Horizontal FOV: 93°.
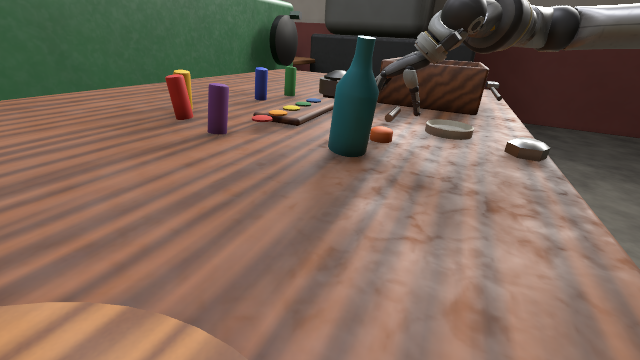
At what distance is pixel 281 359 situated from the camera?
18.4 centimetres

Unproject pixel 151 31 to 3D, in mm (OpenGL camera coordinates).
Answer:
(-816, 719, -1489)

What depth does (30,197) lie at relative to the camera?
1.107 feet

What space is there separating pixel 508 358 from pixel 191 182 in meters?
0.363

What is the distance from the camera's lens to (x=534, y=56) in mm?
4528

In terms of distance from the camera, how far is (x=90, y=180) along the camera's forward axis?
38.3 cm

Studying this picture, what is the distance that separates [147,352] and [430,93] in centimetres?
93.4

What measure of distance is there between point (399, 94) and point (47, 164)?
851 mm

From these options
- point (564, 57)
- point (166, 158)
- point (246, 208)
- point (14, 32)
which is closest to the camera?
point (246, 208)

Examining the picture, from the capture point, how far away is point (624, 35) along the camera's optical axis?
597 millimetres

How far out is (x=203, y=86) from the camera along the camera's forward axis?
110.0 centimetres

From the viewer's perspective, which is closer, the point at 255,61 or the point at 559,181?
the point at 559,181

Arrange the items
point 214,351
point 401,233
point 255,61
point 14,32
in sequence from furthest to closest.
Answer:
point 255,61
point 14,32
point 401,233
point 214,351

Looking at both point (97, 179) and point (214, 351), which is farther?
point (97, 179)

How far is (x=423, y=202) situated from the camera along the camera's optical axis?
379 mm

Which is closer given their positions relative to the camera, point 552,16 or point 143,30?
point 552,16

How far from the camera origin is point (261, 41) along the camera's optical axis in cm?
231.4

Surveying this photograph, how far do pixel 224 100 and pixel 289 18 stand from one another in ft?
6.787

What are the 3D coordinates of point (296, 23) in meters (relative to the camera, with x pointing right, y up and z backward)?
(-0.438, 2.915, -5.728)

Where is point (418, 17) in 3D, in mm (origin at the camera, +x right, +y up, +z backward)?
(1211, 1997, -3779)

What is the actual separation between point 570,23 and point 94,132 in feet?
3.161

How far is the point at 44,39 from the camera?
43.95 inches

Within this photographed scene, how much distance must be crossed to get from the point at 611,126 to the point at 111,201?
20.144ft
